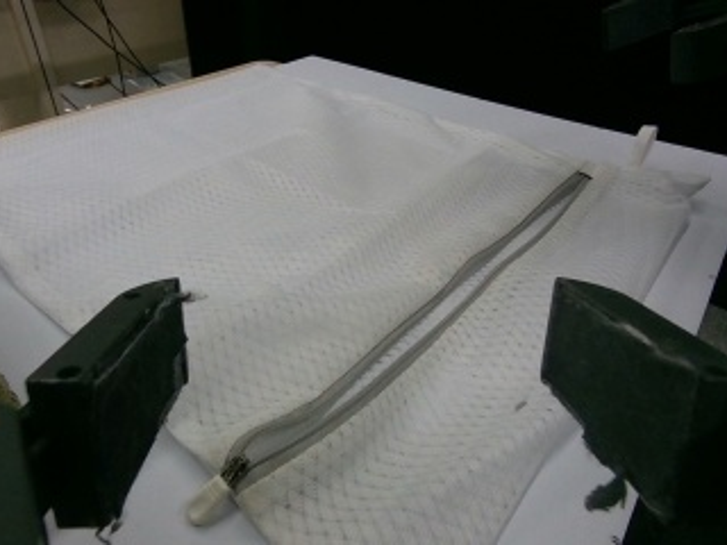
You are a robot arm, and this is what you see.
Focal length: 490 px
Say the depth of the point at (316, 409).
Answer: about 219 mm
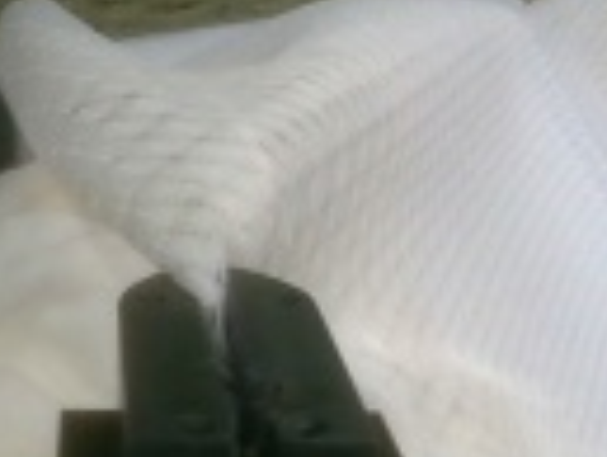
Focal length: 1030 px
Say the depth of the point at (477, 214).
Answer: about 395 mm
